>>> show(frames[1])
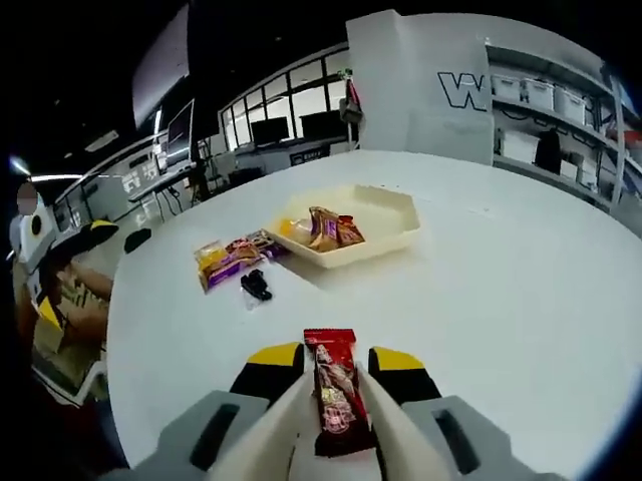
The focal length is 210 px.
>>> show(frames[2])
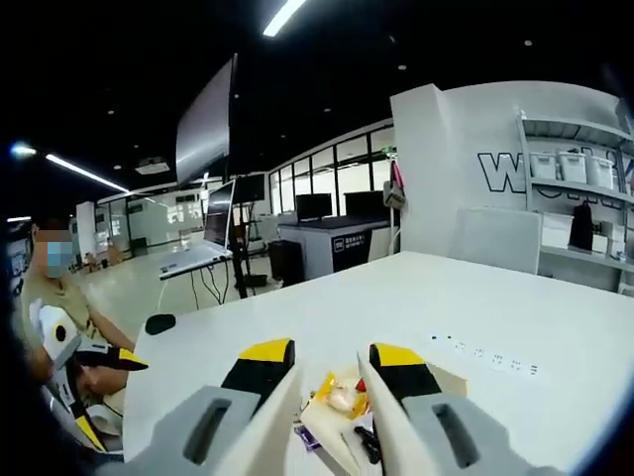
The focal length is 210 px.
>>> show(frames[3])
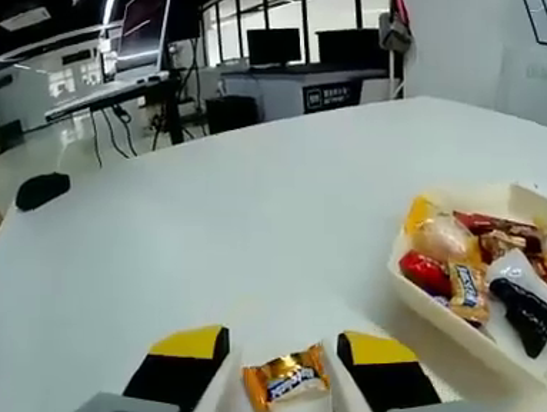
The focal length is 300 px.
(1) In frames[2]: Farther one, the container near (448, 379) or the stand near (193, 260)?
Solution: stand
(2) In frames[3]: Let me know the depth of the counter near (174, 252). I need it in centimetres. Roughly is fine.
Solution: 24
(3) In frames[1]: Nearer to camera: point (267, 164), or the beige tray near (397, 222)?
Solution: beige tray near (397, 222)
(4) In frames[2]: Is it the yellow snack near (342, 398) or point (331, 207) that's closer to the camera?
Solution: yellow snack near (342, 398)
